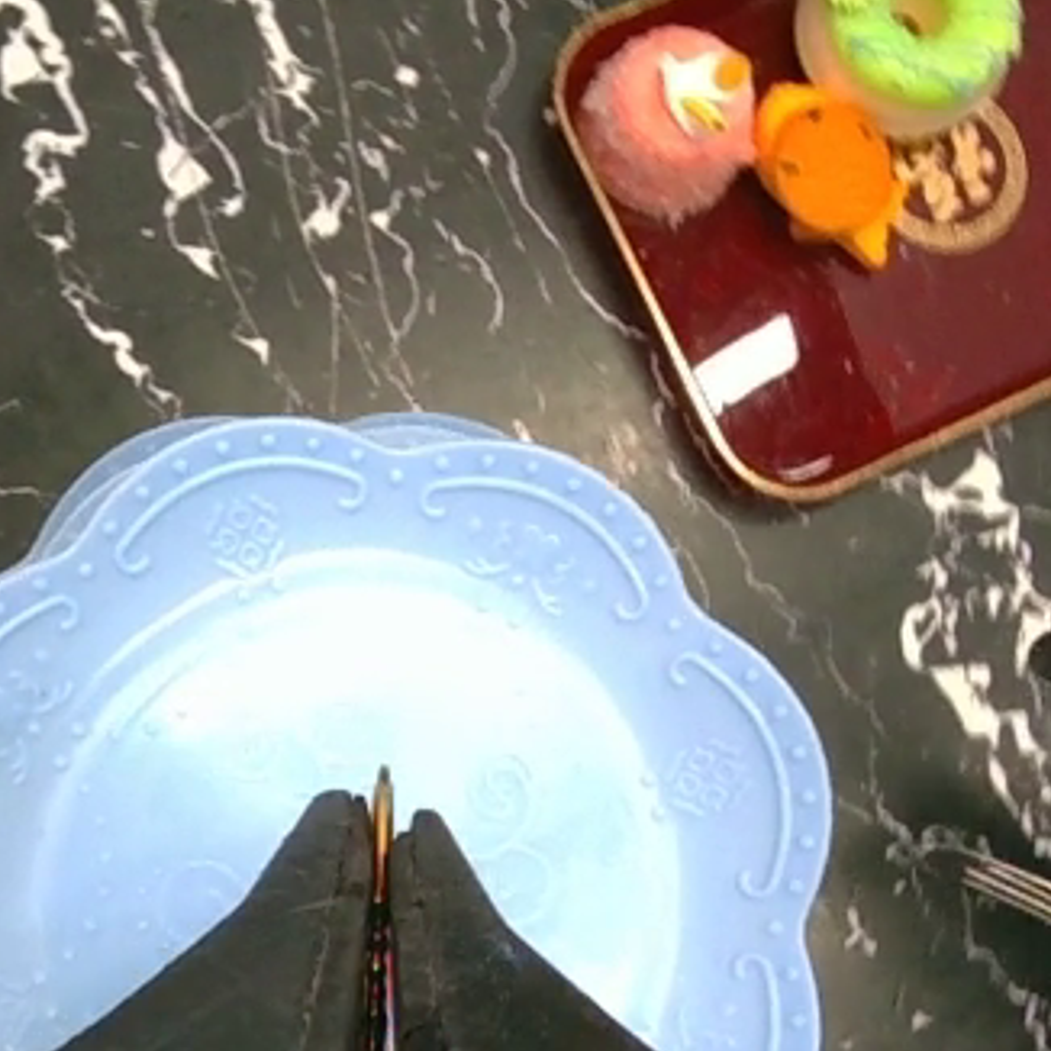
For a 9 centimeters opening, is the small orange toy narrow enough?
Yes.

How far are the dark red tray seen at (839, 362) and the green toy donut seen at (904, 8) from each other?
11.2 centimeters.

